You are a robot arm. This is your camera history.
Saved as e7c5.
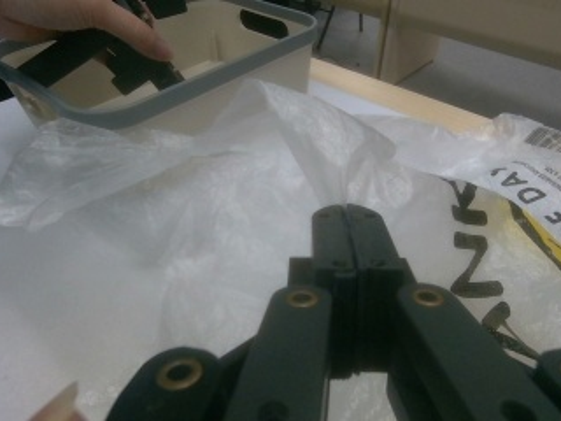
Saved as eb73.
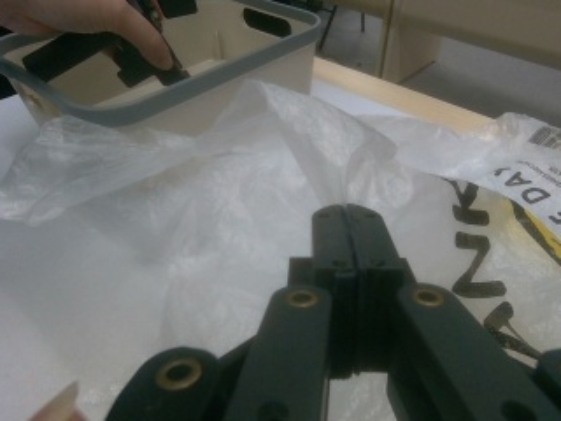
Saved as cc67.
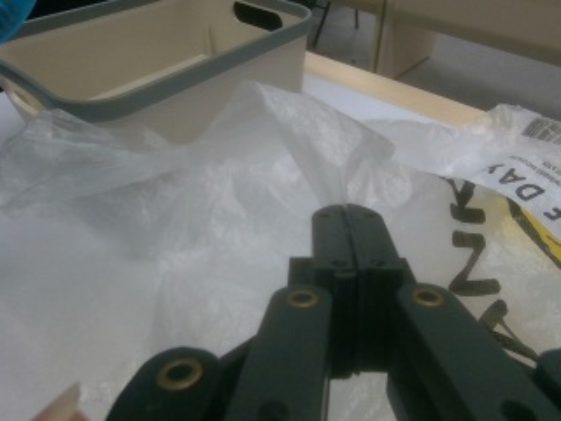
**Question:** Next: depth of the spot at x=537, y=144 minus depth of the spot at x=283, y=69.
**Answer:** -11.6 centimetres

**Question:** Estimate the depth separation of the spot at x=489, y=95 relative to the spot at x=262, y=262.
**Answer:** 160.3 centimetres

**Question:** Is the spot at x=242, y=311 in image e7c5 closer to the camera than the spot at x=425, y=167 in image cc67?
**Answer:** yes

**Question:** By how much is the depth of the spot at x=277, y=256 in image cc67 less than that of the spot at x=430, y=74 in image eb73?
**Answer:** 179.6 centimetres

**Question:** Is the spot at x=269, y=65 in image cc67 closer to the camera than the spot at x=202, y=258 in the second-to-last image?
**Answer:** no

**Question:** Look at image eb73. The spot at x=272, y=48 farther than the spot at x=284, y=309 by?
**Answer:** 28.8 centimetres

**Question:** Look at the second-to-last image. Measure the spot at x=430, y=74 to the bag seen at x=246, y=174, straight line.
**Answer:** 207.5 centimetres

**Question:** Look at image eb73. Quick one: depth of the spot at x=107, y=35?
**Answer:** 32.2 centimetres

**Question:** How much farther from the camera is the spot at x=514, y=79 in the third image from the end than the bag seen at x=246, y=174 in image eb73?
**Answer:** 168.6 centimetres

